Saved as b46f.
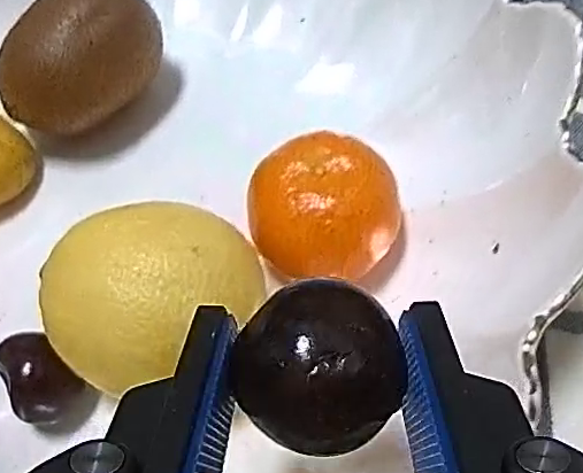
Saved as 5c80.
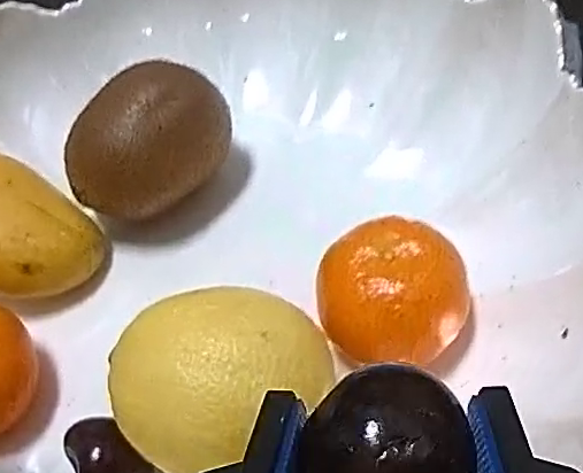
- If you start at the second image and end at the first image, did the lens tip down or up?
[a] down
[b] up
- [a] down
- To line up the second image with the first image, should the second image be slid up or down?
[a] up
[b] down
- [a] up
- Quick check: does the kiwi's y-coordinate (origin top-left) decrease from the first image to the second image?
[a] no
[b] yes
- [a] no
